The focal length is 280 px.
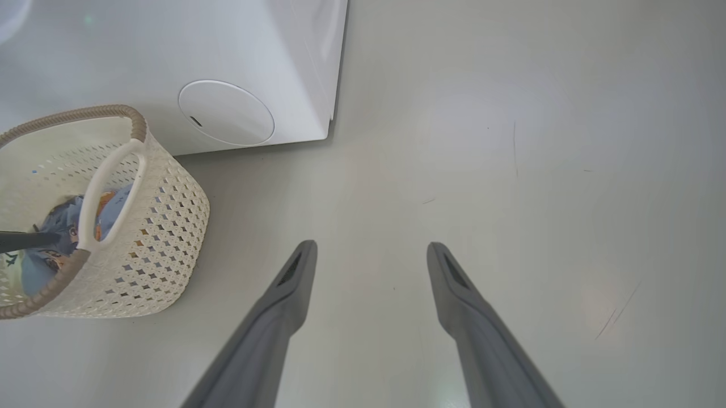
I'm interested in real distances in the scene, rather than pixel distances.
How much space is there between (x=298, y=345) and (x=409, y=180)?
0.688 ft

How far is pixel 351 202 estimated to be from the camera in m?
0.330

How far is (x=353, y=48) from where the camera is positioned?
0.463 metres

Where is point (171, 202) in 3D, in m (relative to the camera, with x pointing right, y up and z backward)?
(-0.200, -0.001, -0.293)

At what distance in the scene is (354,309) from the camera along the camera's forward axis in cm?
27.4

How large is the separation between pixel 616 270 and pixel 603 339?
0.063 metres

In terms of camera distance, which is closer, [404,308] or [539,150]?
[404,308]

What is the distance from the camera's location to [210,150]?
388 mm

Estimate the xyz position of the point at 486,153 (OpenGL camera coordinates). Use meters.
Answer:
(0.145, 0.055, -0.322)

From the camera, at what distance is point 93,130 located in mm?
327

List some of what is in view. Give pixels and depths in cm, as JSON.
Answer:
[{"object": "basket", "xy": [165, 243], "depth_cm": 28.5}, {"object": "washing machine", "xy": [254, 51], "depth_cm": 24.7}]

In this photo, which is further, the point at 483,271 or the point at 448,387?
the point at 483,271

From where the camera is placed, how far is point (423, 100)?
38.0 cm

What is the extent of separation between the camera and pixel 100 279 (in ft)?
0.734

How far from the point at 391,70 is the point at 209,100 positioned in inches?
10.10

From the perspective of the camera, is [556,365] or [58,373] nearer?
[556,365]

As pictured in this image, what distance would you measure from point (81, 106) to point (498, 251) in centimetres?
49.3

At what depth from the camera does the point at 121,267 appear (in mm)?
238
